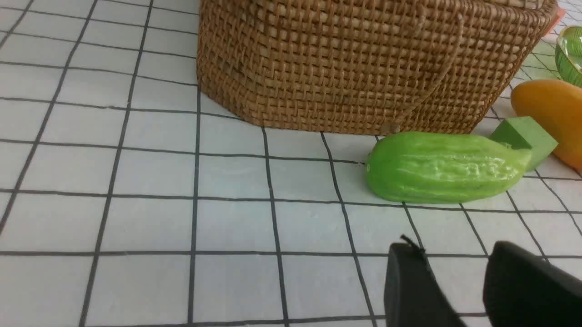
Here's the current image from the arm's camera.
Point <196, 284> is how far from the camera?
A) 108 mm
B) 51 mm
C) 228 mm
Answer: C) 228 mm
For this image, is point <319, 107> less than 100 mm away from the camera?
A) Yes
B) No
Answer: B) No
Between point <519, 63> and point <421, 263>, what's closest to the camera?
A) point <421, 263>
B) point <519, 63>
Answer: A) point <421, 263>
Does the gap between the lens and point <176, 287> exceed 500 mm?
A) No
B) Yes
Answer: A) No
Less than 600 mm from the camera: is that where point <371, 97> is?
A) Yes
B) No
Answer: A) Yes
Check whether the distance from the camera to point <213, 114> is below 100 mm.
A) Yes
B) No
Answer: B) No
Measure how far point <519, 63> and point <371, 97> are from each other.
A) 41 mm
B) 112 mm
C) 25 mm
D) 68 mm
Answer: B) 112 mm
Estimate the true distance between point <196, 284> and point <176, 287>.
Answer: 11 mm
